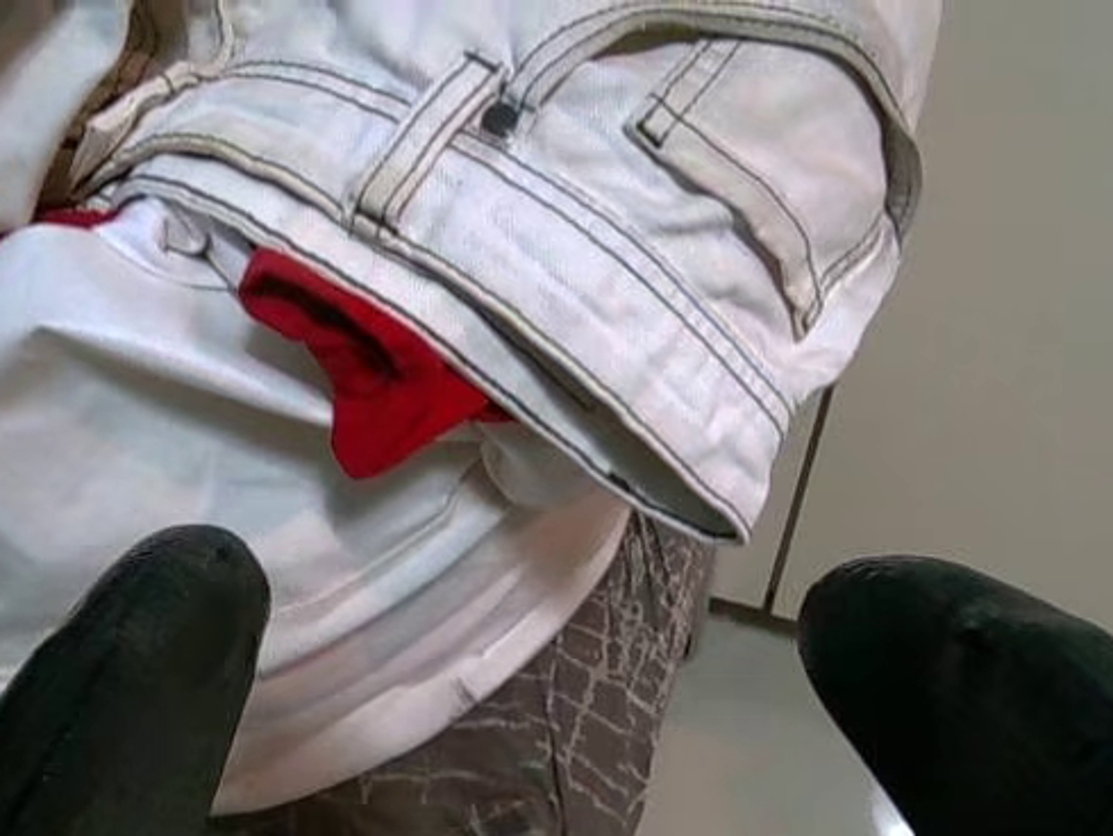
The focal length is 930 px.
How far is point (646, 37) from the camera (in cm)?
21.2
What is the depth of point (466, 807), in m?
0.385
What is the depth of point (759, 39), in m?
0.216
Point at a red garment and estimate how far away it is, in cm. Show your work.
Location: (366, 373)
Opposite edges: (242, 283), (427, 444)
Size in pixels = sqrt((427 - 242)^2 + (444 - 283)^2) = 245 px
Physical size: about 5.4 cm
Distance from the camera = focal length * physical size / size in pixels = 930 * 5.4 / 245 = 20.5 cm
